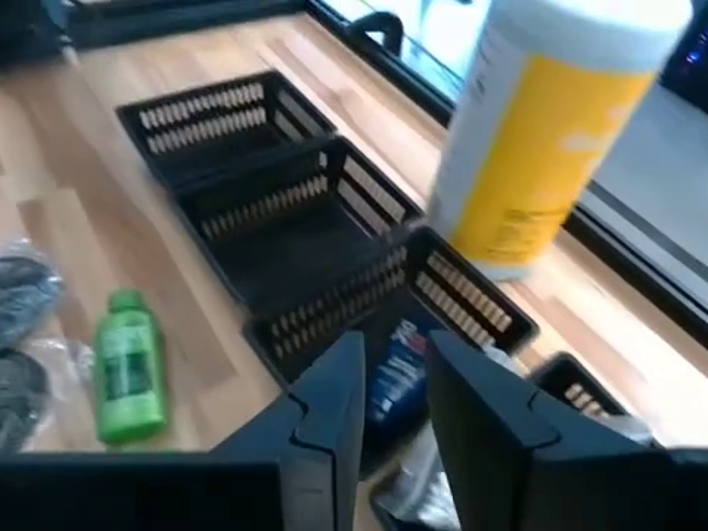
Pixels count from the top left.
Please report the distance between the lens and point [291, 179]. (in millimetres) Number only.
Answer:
399
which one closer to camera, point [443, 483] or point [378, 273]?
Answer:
point [443, 483]
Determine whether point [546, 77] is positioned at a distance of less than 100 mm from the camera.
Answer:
No.
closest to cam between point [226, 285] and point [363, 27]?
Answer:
point [226, 285]
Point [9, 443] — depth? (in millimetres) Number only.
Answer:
270
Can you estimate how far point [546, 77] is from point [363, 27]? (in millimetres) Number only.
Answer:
407
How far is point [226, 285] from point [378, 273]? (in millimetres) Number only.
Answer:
106
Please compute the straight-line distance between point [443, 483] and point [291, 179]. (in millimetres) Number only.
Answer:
260
